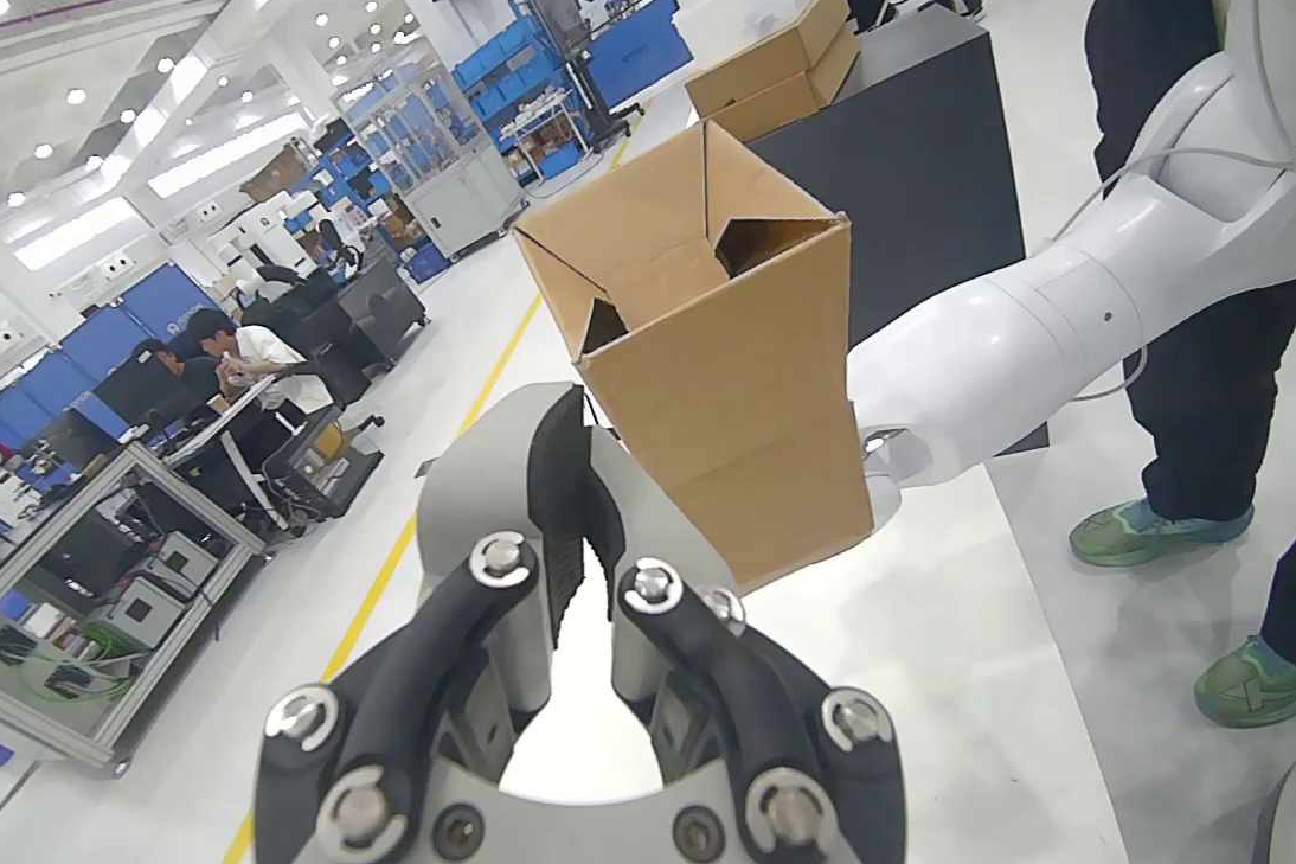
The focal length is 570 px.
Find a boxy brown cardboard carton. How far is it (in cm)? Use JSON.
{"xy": [752, 322], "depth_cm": 15.5}
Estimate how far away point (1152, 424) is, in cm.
80.3
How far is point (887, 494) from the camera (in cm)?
36.0
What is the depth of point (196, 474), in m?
2.974
